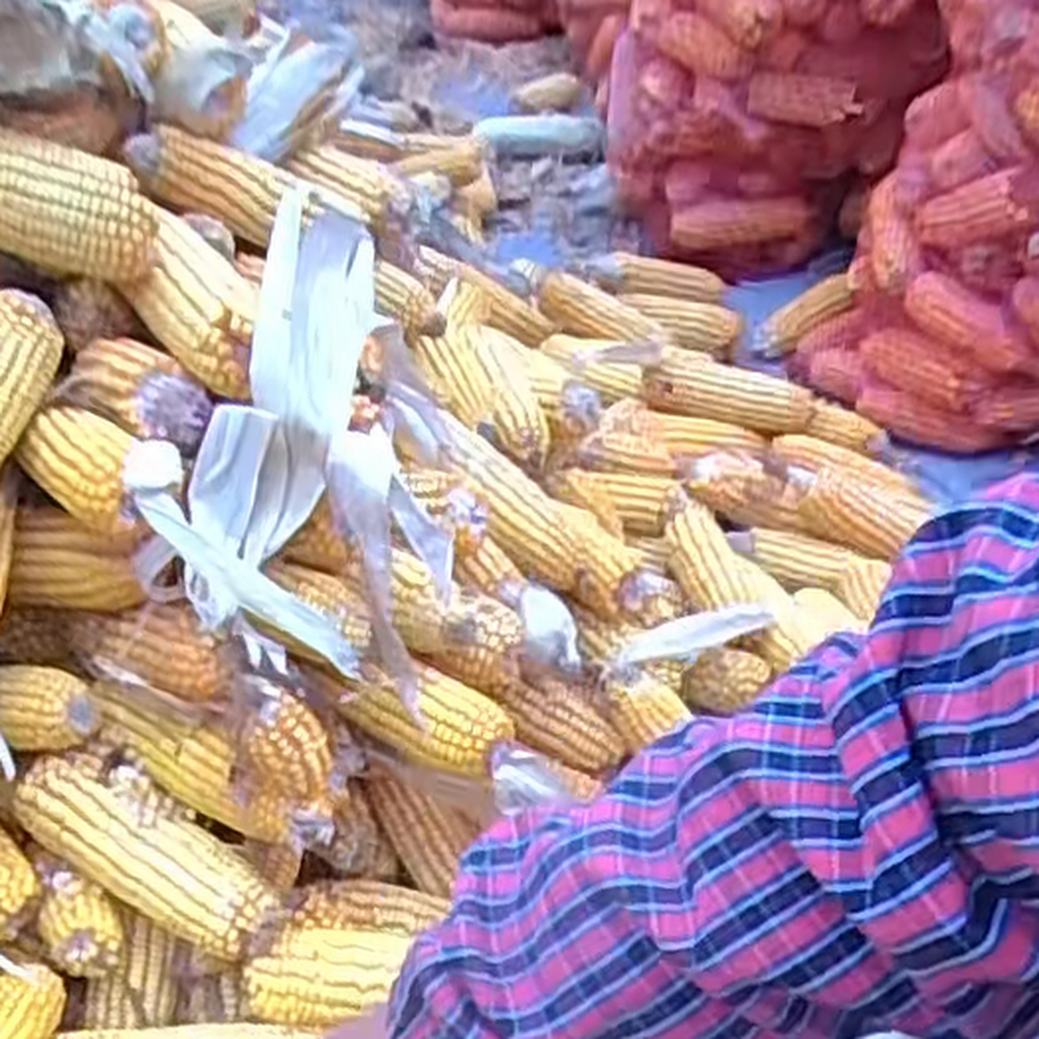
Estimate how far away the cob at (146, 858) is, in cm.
66.9
